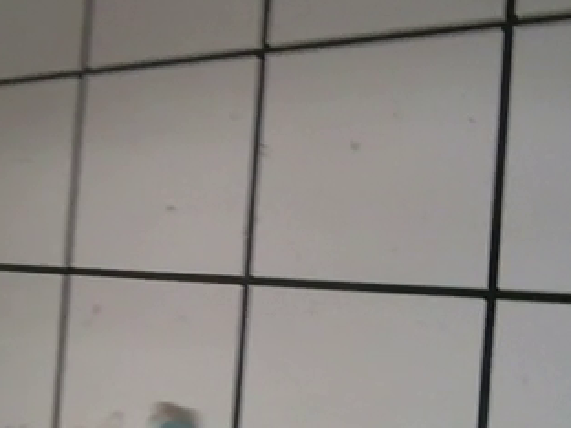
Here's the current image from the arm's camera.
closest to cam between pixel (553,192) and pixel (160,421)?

pixel (553,192)

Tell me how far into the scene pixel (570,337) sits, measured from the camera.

26.0 cm

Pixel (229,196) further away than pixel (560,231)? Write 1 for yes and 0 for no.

1

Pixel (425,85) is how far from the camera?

29.4 cm

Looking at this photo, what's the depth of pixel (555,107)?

27.4 cm

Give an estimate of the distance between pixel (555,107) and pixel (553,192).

3.1 cm

